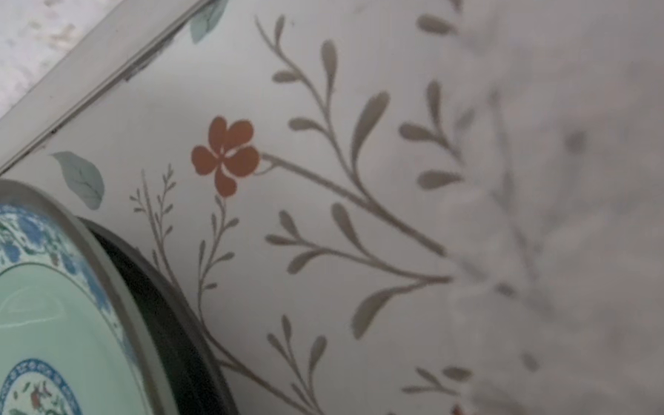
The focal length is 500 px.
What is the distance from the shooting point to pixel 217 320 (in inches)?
4.66

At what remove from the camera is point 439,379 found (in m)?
0.096

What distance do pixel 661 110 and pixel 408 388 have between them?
5.5 centimetres

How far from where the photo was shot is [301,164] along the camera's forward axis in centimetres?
11.3

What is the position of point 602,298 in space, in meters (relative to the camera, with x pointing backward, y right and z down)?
(-0.087, 0.038, 0.013)

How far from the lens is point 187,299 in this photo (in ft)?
0.401

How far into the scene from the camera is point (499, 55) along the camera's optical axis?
98 millimetres

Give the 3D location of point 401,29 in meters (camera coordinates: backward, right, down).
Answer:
(-0.106, 0.011, -0.031)

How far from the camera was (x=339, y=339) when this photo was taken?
0.104 metres

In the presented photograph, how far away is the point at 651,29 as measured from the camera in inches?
3.53

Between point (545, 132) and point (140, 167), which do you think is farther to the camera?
point (140, 167)

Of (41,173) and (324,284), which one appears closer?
(324,284)

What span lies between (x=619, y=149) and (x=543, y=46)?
19mm

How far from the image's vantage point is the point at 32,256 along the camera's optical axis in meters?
0.138

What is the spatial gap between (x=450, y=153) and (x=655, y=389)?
4.4 centimetres

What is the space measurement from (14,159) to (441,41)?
157mm

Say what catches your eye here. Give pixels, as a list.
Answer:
- round black plate (158, 315)

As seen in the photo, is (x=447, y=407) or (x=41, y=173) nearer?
(x=447, y=407)
